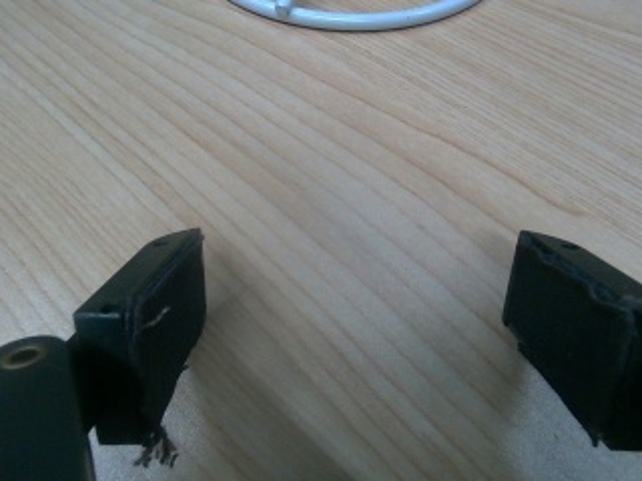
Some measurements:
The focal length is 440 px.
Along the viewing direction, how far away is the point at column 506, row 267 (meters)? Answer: ~0.140 meters
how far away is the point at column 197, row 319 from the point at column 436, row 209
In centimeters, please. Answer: ~9.0 centimeters
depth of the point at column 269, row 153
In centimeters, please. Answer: ~16.1 centimeters
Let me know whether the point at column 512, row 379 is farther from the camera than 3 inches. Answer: yes
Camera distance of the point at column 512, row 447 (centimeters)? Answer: ~11.8 centimeters
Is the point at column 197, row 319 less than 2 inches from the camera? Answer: no
